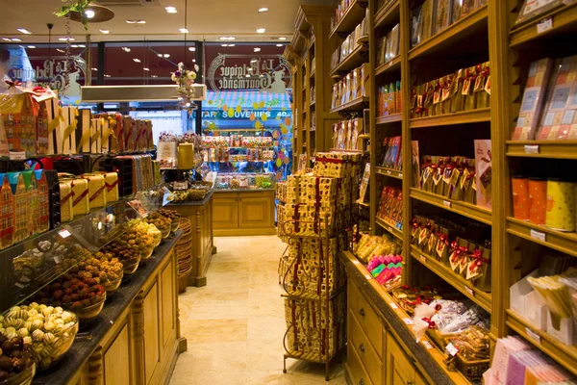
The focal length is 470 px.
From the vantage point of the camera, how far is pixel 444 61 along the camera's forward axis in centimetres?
279

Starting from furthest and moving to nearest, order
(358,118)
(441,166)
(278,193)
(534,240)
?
(278,193) > (358,118) > (441,166) > (534,240)

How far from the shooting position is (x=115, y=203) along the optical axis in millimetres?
3045

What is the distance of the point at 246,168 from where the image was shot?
10023 millimetres

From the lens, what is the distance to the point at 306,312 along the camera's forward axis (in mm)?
3758

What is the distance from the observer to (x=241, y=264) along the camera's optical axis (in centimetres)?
728

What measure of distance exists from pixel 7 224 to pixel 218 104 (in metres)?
8.72

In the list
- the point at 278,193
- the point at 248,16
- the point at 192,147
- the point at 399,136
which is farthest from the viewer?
the point at 248,16

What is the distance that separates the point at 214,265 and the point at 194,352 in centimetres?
303

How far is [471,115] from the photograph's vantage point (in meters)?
1.91

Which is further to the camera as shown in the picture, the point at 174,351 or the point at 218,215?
the point at 218,215

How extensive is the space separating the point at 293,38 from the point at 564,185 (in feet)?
22.0

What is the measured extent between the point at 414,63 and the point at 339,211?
145 centimetres

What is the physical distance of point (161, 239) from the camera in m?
3.92

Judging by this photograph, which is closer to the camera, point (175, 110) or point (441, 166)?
point (441, 166)

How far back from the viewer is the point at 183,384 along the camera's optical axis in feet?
12.0

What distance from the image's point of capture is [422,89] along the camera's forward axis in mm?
2588

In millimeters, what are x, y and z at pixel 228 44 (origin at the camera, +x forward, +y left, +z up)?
(10086, 1277, 3135)

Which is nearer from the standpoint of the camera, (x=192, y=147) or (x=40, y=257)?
(x=40, y=257)

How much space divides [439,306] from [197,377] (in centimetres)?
228

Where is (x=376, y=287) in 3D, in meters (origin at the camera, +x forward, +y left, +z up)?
(2.79, -0.52, -0.56)

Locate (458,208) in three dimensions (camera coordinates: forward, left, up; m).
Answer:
(2.06, -0.74, -0.07)

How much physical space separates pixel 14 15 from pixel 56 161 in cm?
625
